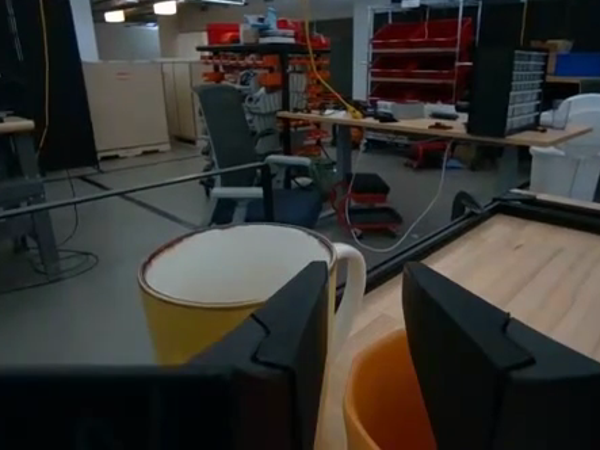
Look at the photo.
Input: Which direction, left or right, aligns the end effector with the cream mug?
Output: left
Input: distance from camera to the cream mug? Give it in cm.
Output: 22.2 cm
